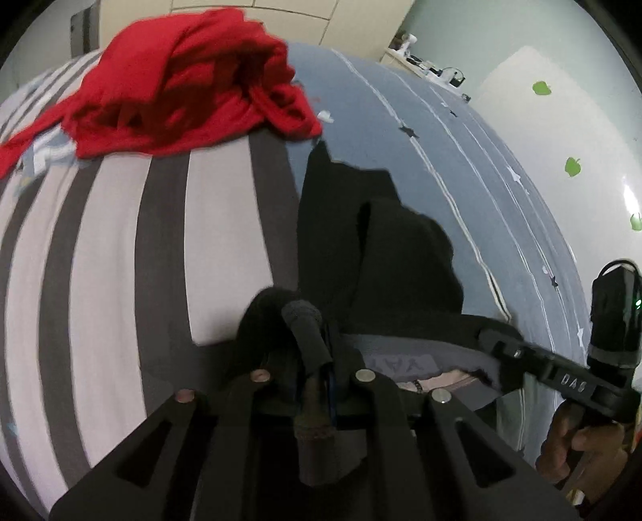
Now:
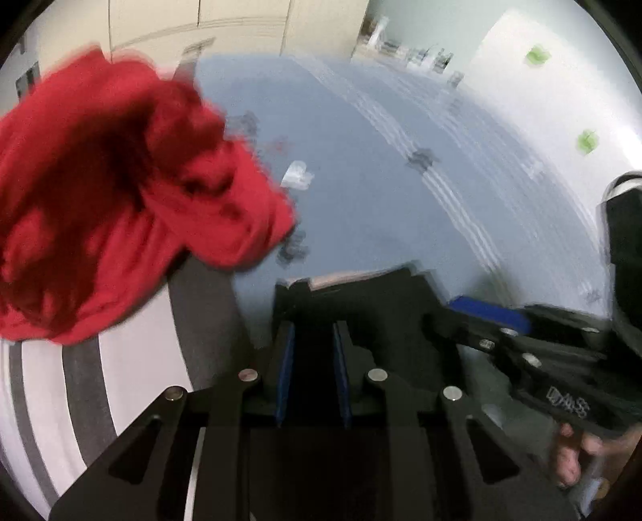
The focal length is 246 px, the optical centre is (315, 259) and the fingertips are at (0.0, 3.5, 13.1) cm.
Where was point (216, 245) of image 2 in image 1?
[283, 124]
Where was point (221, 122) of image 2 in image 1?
[295, 71]
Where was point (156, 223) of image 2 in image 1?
[252, 105]
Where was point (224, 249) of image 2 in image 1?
[286, 127]
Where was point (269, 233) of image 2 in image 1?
[310, 129]
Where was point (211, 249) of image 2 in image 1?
[279, 125]
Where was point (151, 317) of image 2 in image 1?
[232, 150]
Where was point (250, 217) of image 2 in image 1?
[302, 117]
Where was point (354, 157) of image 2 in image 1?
[363, 117]
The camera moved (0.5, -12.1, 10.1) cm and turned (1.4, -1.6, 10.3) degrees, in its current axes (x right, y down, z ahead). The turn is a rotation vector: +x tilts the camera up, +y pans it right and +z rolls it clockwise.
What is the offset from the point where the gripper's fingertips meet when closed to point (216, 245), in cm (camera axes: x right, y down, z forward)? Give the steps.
Same point in image 1: (283, 124)
Lens distortion: too large to triangulate
Depth ≈ 13.5 cm
Right of the camera ≈ -5.8 cm
Down from the camera ≈ -0.8 cm
Offset = (right, down, depth) − fingertips = (-5.8, -0.8, 13.5) − (0.0, 3.5, 13.1) = (-5.8, -4.3, 0.4) cm
If I closed now, would that point be between the fingertips? no
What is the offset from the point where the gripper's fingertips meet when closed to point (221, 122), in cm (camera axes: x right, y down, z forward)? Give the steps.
Same point in image 1: (295, 71)
Lens distortion: too large to triangulate
Depth ≈ 13.4 cm
Right of the camera ≈ -6.2 cm
Down from the camera ≈ -9.0 cm
Offset = (right, down, depth) − fingertips = (-6.2, -9.0, 13.4) − (0.0, 3.5, 13.1) = (-6.2, -12.5, 0.3) cm
If I closed now, would that point be between the fingertips? no
